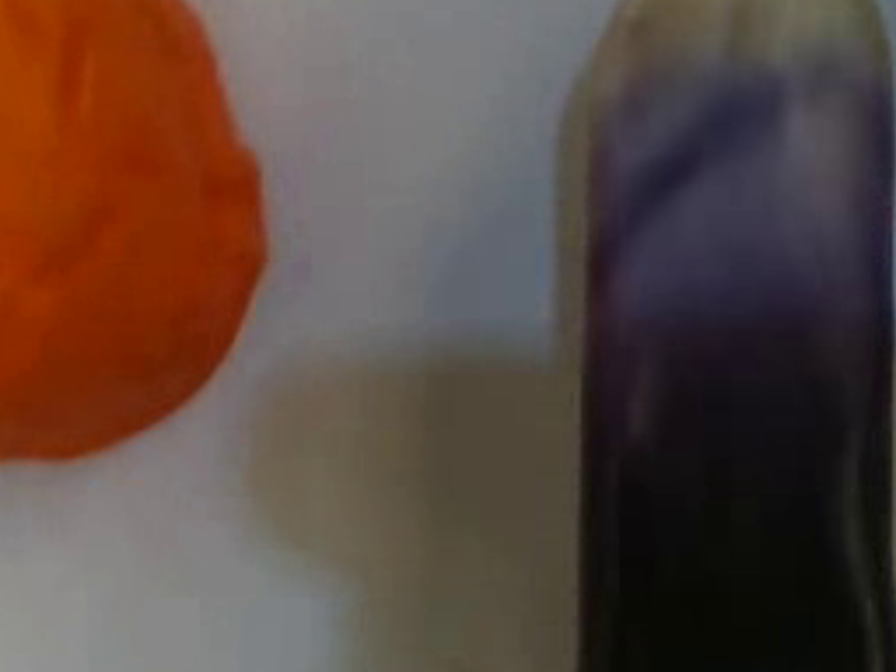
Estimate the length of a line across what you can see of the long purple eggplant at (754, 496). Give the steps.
Real size ≈ 2.3 cm
Edges: (586, 501), (887, 493)
Apparent size = √((887 − 586)² + (501 − 493)²) = 301 px
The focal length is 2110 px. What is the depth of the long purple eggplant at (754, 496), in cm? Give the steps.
Distance from the camera = focal length × real size ÷ apparent size = 2110 × 2.3 ÷ 301 = 16.1 cm
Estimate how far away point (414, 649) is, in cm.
24.9
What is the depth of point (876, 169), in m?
0.165
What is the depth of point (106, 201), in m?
0.217
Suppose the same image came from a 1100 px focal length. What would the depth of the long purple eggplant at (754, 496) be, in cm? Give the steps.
Distance from the camera = focal length × real size ÷ apparent size = 1100 × 2.3 ÷ 301 = 8.4 cm
